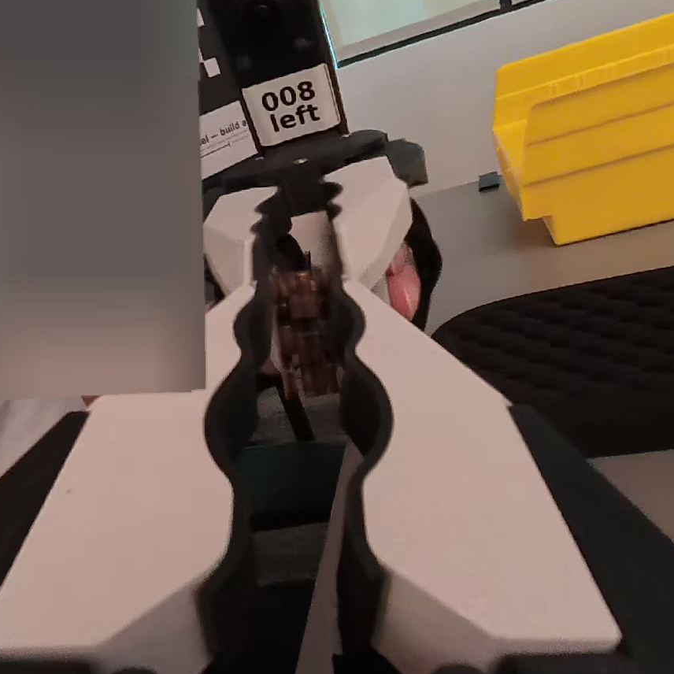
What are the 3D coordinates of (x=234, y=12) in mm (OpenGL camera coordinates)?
(-42, 132, -256)

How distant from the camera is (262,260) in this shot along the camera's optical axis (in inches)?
6.92

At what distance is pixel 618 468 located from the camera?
0.830 ft

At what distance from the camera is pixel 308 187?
260 millimetres

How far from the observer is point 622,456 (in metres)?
0.258

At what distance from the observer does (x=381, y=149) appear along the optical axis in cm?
26.2

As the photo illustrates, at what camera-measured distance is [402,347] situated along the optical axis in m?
0.109

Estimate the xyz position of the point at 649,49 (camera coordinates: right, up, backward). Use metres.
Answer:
(0.264, 0.243, -0.555)

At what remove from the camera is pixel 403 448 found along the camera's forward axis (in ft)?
0.288

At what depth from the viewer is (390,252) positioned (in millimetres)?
184

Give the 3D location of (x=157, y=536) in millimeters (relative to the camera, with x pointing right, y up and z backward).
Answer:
(-21, -24, -74)

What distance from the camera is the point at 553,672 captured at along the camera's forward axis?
0.063m
